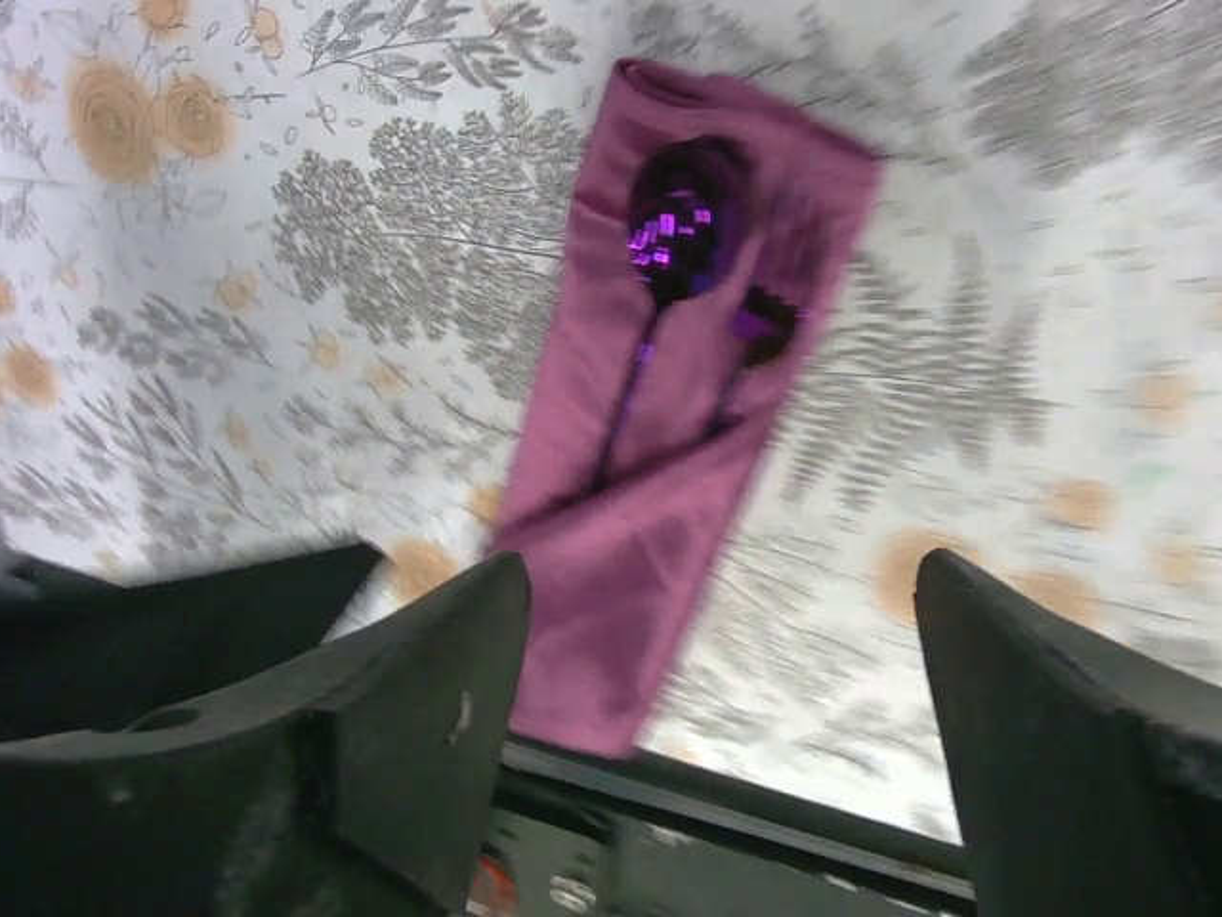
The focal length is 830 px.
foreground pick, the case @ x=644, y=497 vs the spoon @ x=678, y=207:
spoon
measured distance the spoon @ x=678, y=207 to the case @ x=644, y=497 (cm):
10
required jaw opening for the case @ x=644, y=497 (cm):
9
